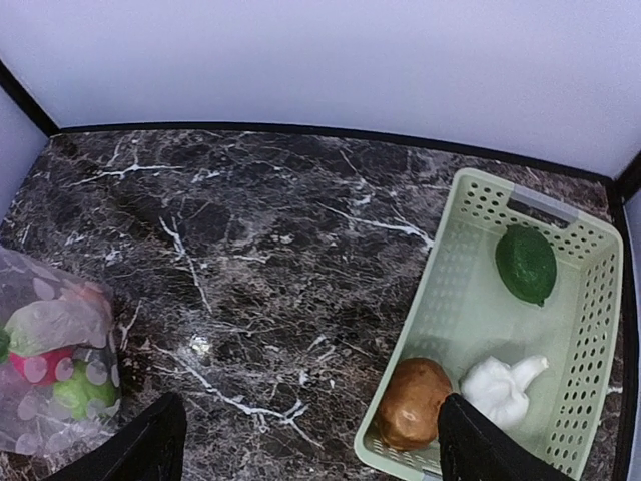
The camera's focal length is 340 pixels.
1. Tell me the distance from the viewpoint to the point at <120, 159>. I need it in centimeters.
Looks like 52.9 centimeters.
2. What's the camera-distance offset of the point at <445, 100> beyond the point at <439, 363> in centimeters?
By about 8.2 centimeters.
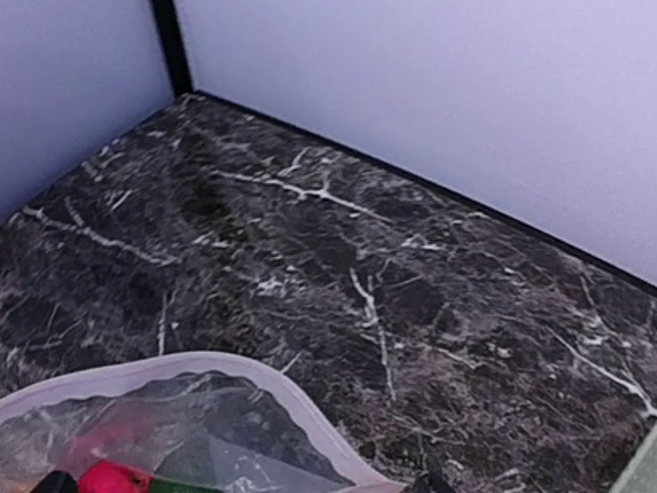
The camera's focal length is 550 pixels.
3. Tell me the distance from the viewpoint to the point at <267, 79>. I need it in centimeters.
Looks like 81.4 centimeters.
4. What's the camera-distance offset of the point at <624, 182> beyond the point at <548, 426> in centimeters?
By about 8.0 centimeters.
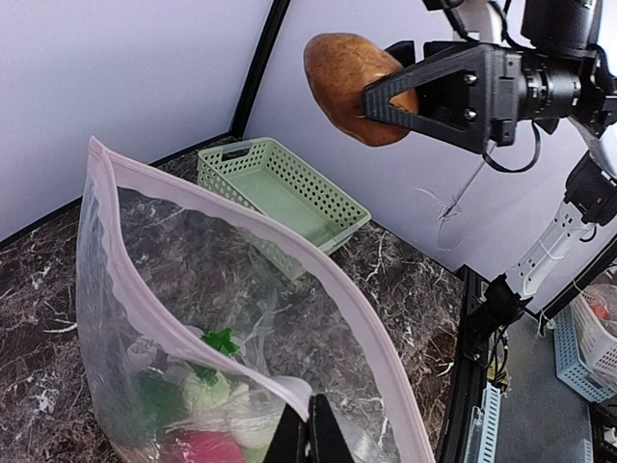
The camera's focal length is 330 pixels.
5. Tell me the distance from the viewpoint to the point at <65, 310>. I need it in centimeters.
Looks like 35.3 centimeters.
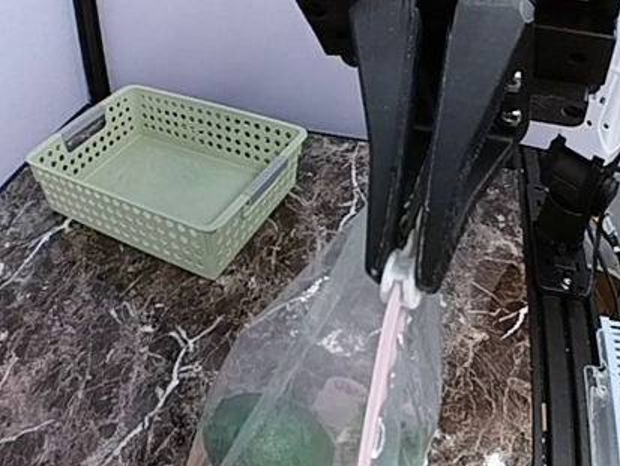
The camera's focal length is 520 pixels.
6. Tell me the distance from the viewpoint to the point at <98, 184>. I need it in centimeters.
Looks like 65.3 centimeters.
